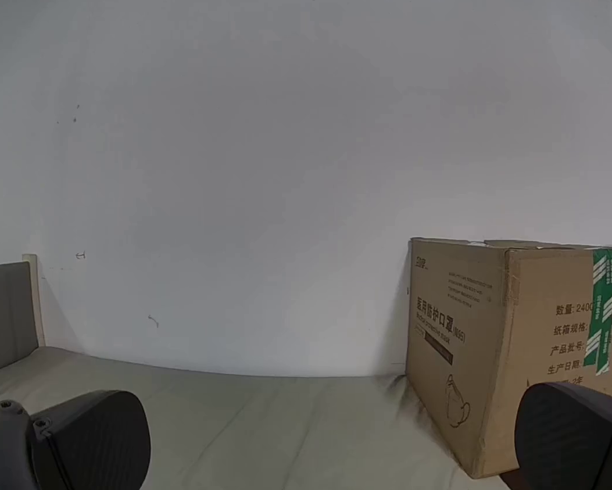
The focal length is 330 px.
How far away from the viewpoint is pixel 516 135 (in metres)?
1.070

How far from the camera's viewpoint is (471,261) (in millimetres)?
660

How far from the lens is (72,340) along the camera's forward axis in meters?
1.147

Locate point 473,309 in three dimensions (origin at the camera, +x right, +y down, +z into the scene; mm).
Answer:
(354, 142, 637)

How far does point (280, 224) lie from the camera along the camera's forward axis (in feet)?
3.658

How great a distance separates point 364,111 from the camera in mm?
1087

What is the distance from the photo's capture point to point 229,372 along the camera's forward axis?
113.3 cm

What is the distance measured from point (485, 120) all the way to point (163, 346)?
1.489 m

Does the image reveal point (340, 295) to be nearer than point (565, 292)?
No

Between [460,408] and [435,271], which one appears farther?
[435,271]

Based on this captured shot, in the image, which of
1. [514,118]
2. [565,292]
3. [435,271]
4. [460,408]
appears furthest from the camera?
[514,118]

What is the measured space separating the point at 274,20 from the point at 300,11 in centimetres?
10.8

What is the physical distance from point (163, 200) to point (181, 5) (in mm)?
823

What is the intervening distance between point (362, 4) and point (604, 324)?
1333 mm

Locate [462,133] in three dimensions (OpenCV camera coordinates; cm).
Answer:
(57.3, -41.0, 107.9)

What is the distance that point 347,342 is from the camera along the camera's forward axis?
1132 millimetres

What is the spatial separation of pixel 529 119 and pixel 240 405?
1477 millimetres

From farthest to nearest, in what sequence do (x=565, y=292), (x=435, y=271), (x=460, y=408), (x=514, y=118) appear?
1. (x=514, y=118)
2. (x=435, y=271)
3. (x=460, y=408)
4. (x=565, y=292)

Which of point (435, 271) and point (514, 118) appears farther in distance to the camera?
point (514, 118)

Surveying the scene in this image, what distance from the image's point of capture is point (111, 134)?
1108 mm

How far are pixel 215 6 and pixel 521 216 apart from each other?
1483 millimetres

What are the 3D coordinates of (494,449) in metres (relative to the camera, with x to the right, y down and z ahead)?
(0.374, 0.429, 0.523)

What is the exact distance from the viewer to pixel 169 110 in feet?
3.610
